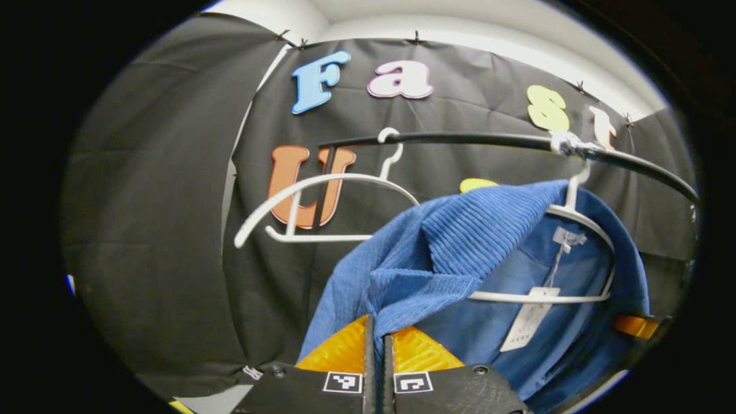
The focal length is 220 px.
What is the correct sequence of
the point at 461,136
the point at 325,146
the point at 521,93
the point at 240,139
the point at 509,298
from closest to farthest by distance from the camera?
the point at 509,298, the point at 461,136, the point at 325,146, the point at 521,93, the point at 240,139

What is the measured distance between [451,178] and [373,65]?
0.531 m

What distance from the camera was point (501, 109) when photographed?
1.654 feet

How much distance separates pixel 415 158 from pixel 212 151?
0.658 m

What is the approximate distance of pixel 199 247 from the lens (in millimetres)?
546

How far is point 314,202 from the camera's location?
1.920 ft

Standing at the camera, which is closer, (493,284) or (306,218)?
(493,284)

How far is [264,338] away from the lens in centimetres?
68.2

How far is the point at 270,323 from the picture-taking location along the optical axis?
0.669 meters

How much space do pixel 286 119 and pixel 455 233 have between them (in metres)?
0.716

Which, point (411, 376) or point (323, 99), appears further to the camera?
point (323, 99)

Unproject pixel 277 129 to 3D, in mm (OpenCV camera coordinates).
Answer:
(-311, -306, 642)

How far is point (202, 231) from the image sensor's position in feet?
1.836

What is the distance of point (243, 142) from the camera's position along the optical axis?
657mm

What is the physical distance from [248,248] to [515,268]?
75.3cm

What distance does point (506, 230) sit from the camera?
10.1cm

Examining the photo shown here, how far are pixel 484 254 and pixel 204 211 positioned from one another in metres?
0.770

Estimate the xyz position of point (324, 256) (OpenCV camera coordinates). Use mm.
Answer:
(-125, 157, 576)

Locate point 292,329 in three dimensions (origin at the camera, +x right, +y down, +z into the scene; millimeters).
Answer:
(-300, 525, 657)

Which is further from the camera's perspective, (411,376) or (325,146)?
(325,146)

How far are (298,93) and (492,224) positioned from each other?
779 mm

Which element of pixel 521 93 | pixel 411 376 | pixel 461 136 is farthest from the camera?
pixel 521 93

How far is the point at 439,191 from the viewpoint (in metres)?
0.529
